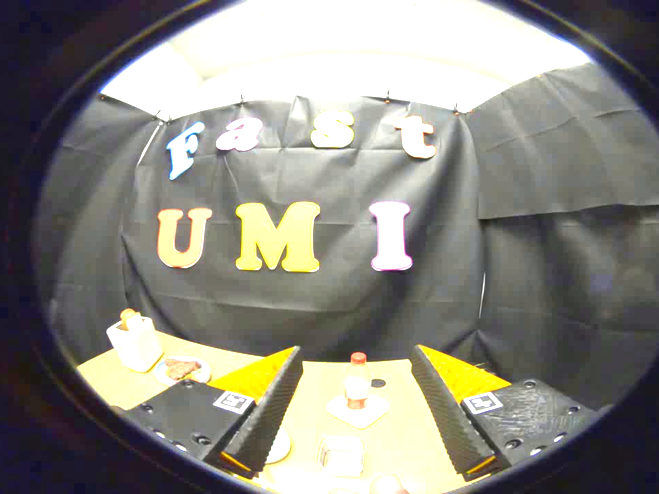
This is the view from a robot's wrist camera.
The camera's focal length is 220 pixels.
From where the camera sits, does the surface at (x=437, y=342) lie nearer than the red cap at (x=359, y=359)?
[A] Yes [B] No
[B] No
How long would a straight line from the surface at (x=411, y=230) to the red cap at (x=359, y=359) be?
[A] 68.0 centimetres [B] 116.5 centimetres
[A] 68.0 centimetres
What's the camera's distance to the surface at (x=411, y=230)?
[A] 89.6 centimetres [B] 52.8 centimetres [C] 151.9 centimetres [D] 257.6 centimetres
[A] 89.6 centimetres
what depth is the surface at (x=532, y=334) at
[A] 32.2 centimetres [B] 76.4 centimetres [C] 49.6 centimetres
[C] 49.6 centimetres
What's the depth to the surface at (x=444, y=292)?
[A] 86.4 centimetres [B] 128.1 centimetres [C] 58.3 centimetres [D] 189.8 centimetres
[A] 86.4 centimetres
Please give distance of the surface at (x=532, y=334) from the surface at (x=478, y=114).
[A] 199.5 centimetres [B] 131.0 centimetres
[B] 131.0 centimetres
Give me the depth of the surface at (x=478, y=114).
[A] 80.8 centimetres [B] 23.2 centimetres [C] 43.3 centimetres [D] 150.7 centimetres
[A] 80.8 centimetres
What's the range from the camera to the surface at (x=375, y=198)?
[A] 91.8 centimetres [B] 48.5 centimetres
[A] 91.8 centimetres
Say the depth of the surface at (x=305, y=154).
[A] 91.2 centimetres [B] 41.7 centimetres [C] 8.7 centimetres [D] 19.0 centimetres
[A] 91.2 centimetres
